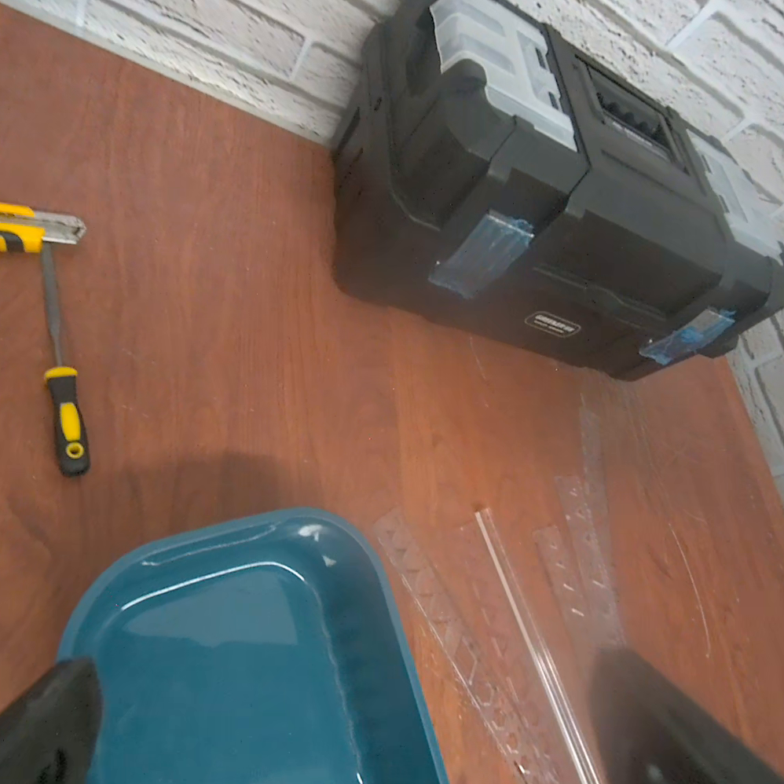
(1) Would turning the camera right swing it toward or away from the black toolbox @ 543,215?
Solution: toward
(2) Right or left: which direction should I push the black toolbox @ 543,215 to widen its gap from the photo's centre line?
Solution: right
